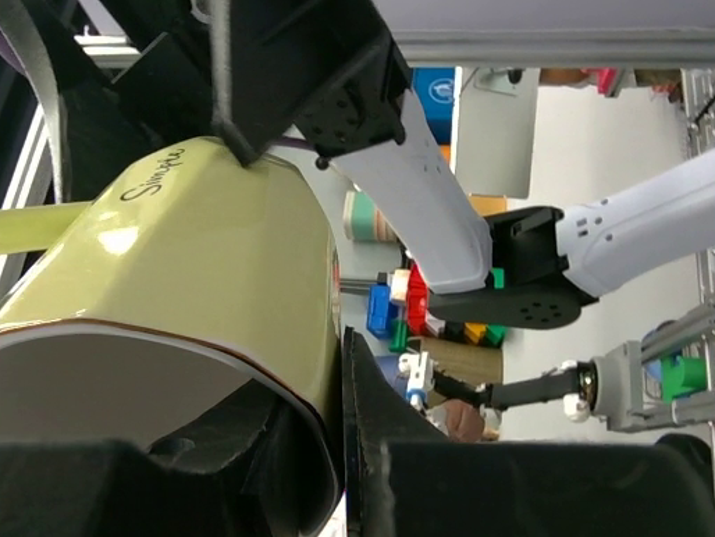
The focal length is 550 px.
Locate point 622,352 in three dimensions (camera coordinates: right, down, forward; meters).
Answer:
(0.488, 0.155, 1.012)

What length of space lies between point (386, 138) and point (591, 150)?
2422 mm

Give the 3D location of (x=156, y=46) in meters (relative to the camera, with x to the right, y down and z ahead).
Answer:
(-0.083, -0.091, 0.222)

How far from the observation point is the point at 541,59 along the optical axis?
2.202ft

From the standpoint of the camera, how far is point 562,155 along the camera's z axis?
2530mm

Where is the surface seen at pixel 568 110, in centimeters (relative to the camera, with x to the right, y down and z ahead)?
(100.5, -75.4, 262.5)

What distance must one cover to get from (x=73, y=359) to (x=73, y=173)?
0.108 meters

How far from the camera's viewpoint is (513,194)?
3.216ft

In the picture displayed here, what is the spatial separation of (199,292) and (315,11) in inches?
4.82

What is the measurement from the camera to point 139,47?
9.29 inches

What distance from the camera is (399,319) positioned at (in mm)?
2454

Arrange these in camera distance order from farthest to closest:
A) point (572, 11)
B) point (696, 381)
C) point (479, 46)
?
point (696, 381) → point (479, 46) → point (572, 11)

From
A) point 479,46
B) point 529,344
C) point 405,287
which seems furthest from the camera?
point 405,287

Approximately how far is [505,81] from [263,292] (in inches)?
36.34

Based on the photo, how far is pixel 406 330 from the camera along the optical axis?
96.25 inches

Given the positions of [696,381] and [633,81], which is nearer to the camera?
[696,381]

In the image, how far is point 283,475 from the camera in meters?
0.066

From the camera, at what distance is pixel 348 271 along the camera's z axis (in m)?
2.853

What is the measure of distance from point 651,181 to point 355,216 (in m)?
2.369

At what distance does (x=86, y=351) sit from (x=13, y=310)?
0.036 m

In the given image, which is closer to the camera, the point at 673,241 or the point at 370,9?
the point at 370,9

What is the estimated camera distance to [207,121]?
0.778ft

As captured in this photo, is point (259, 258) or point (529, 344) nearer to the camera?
point (259, 258)
